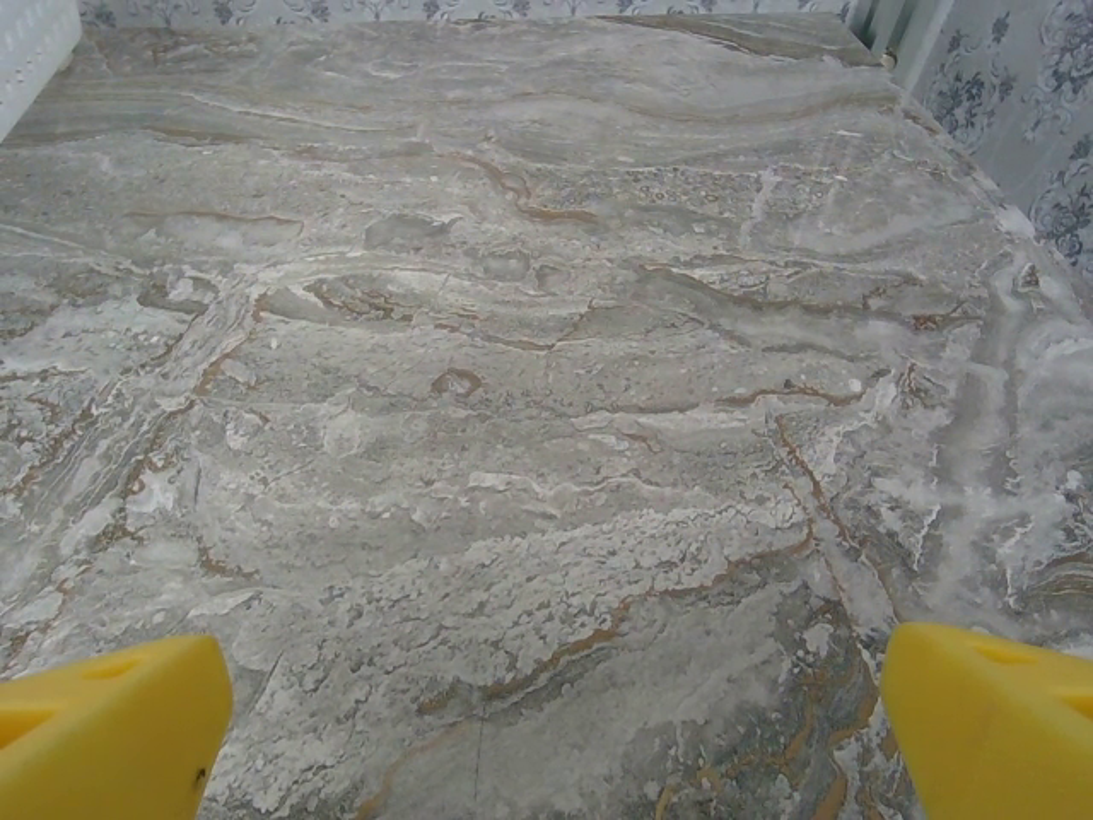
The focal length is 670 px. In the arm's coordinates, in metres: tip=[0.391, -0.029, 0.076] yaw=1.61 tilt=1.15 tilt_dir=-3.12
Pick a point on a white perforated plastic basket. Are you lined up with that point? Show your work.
White perforated plastic basket: pixel (40, 29)
Where the gripper would land if lowered straight down: (548, 767)
Error right in the image ≈ -0.215 m
Error up in the image ≈ 0.278 m
Image right, in the arm's axes = (cos(yaw), sin(yaw)) = (cos(1.61), sin(1.61)) = (-0.039, 0.999)
Image up, in the arm's axes = (-sin(yaw), cos(yaw)) = (-0.999, -0.039)
Move = error right × image right + error up × image up = -0.215 × (-0.039, 0.999) + 0.278 × (-0.999, -0.039) = (-0.269, -0.226) m
Target = tip + move = (0.391, -0.029) + (-0.269, -0.226) = (0.122, -0.255) m
Distance to move = √((-0.269)² + (-0.226)²) = 0.351 m
Lined up (within 0.02 m)? 0.351 ≥ 0.02, so no
